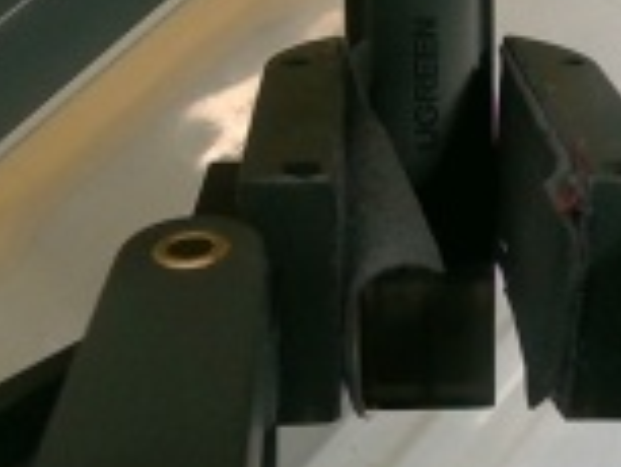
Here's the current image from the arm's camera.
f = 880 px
(1) How far is the small black plug-shaped adapter at 424,50 located from the surface at 501,172?
Solution: ~1.7 cm
(2) Judge whether the surface at 62,196 lies more than 10 cm away from the camera.
Solution: yep
(3) How much distance lies between the surface at 62,196 and the surface at 156,306, point to point?
Solution: ~16.2 cm
(4) Tell which is farther away: the surface at 403,452 or the surface at 326,136.
Solution: the surface at 403,452
(5) Which is the more distant of the surface at 387,448 and the surface at 156,306?
Solution: the surface at 387,448
(6) Tell me if the small black plug-shaped adapter at 424,50 is nearer to the camera than 4.4 cm.
Solution: nope
